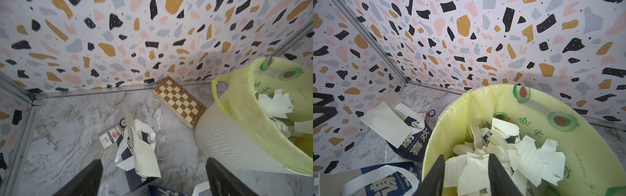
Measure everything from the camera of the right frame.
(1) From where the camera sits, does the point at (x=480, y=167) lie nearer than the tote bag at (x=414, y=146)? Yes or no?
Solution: yes
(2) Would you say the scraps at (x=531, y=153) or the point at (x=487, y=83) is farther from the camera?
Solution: the point at (x=487, y=83)
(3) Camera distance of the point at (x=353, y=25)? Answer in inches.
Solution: 21.6 inches
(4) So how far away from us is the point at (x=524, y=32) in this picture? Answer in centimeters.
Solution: 32.6 centimeters
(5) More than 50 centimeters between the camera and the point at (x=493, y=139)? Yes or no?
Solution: no
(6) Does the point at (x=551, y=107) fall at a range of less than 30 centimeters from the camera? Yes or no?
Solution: yes
